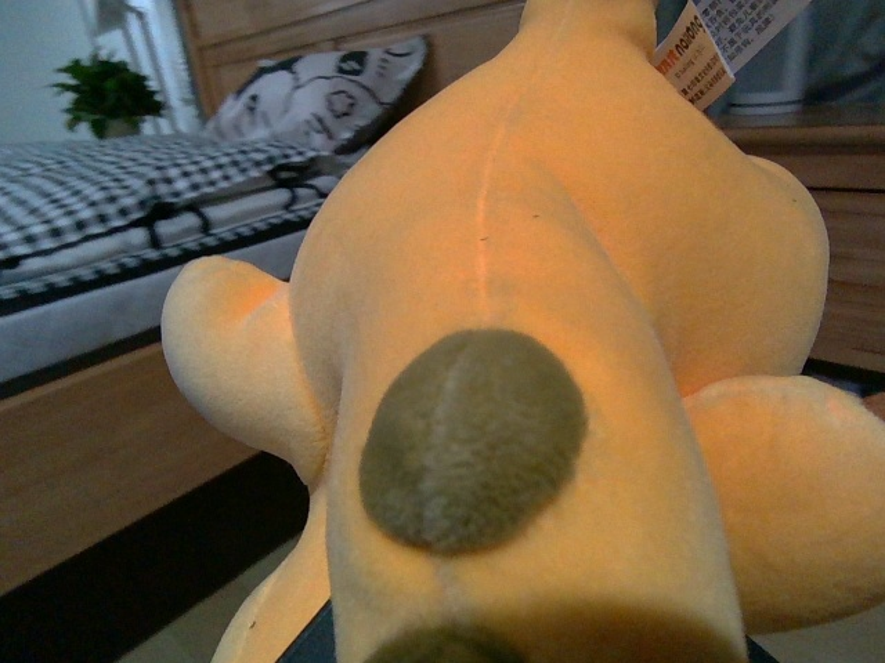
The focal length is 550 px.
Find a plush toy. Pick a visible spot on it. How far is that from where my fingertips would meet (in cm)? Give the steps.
Where the fingertips would meet: pixel (485, 460), depth ≈ 10.0 cm
Plush toy: pixel (527, 355), depth ≈ 5.6 cm
Ahead = object depth - fingertip depth = 5.6 - 10.0 = -4.4 cm
Right of the fingertips ≈ 0.1 cm
Down from the fingertips ≈ -2.1 cm
Distance = sqrt(ahead^2 + right^2 + down^2) = sqrt((-4.4)^2 + 0.1^2 + (-2.1)^2) = 4.9 cm
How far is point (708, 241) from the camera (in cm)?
9.7
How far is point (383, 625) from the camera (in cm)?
5.2
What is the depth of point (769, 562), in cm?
7.5
